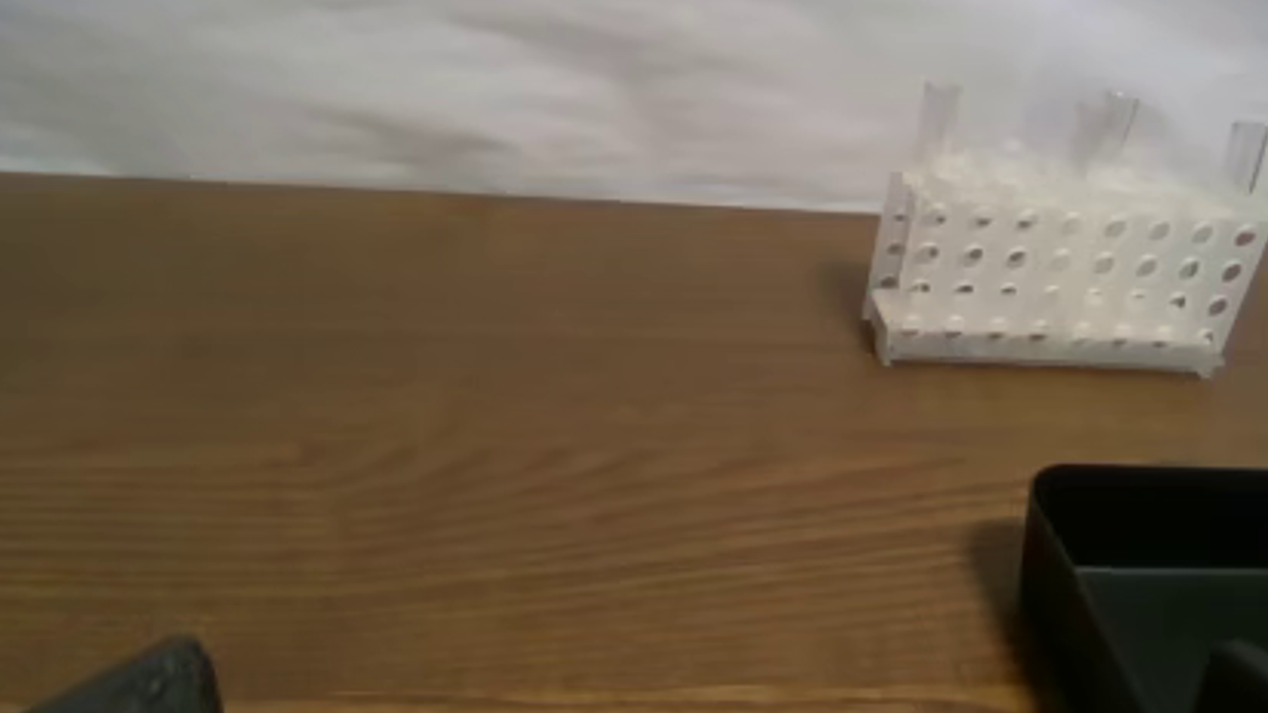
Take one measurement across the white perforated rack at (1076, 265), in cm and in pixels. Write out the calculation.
Actual span ≈ 18.2 cm
Opposite edges: (883, 223), (1267, 241)
Span in the image = sqrt((1267 - 883)^2 + (241 - 223)^2) = 384 px
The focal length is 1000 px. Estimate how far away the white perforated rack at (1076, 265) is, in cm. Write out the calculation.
Distance from the camera = focal length * actual span / span in the image = 1000 * 18.2 / 384 = 47.4 cm
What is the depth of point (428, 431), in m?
0.412
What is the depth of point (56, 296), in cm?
47.6
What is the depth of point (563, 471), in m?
0.398
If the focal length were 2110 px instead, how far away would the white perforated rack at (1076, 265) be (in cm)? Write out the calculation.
Distance from the camera = focal length * actual span / span in the image = 2110 * 18.2 / 384 = 100.0 cm
